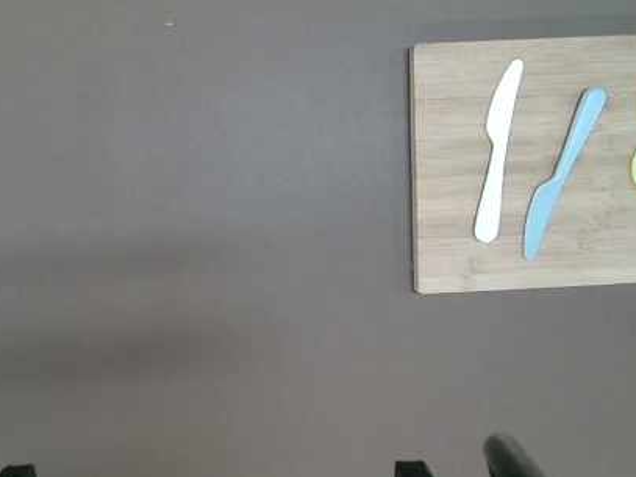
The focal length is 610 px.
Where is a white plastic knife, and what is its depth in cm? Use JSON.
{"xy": [503, 104], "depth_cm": 56.4}
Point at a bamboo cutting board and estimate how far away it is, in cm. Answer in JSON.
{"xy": [611, 233], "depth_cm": 58.9}
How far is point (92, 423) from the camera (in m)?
0.61
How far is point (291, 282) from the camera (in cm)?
59.7
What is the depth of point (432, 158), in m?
0.57
